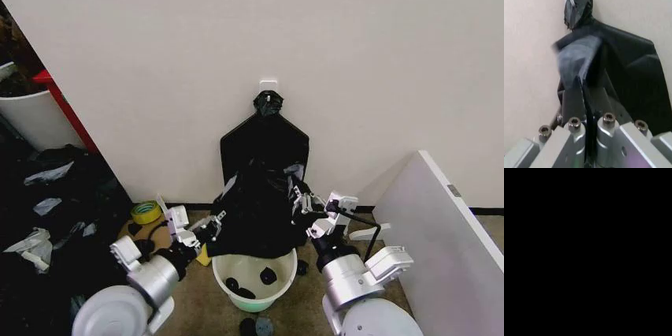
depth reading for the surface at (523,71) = 18.8 inches.
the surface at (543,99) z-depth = 20.3 inches.
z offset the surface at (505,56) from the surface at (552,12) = 2.7 inches.
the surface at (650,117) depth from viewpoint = 17.3 inches.
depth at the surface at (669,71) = 16.6 inches.
